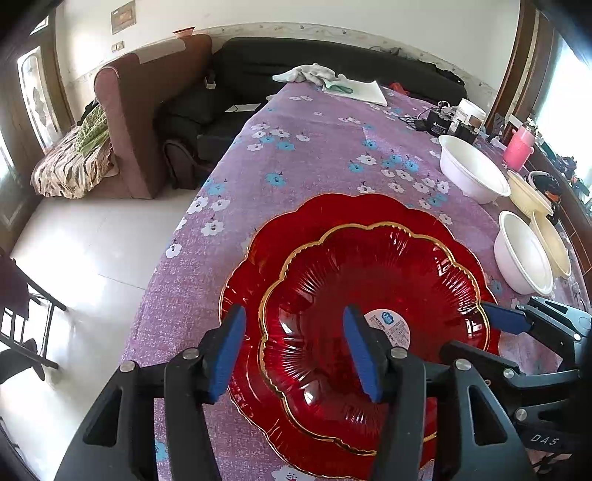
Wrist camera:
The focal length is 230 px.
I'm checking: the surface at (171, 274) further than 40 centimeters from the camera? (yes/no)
No.

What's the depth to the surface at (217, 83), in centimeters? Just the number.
115.9

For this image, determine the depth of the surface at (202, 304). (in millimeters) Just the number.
155

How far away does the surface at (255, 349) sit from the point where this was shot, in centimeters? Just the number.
12.4

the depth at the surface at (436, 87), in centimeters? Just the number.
104.2

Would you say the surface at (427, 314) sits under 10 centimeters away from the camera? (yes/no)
No.

